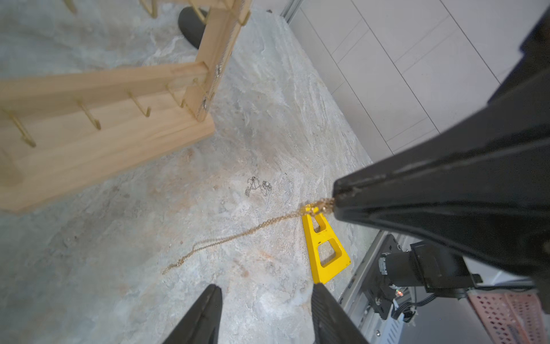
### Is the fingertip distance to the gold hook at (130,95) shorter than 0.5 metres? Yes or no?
Yes.

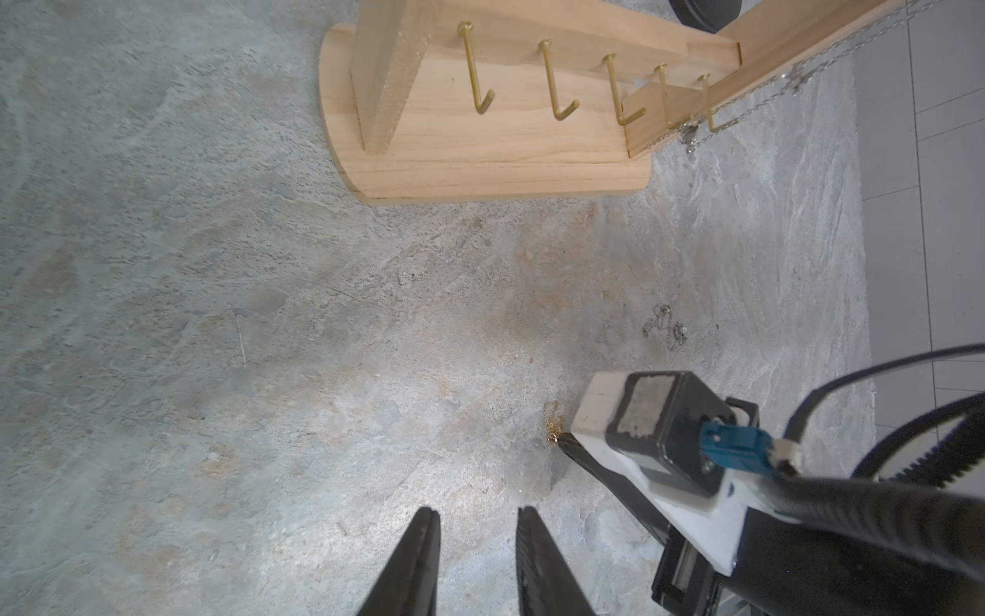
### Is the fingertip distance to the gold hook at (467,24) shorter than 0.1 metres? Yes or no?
No.

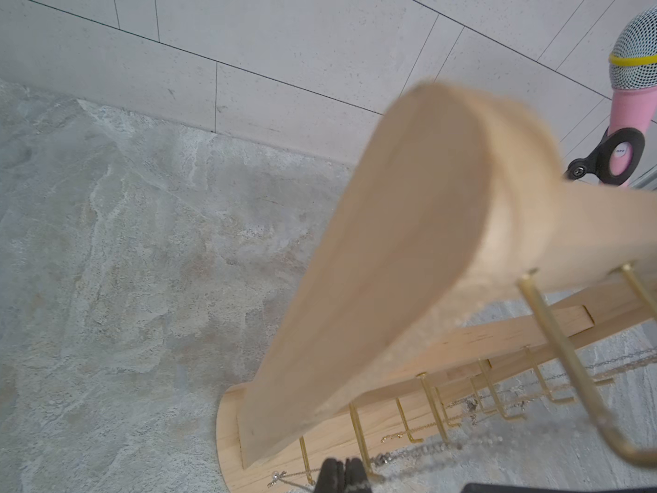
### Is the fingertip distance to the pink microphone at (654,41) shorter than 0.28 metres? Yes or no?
No.

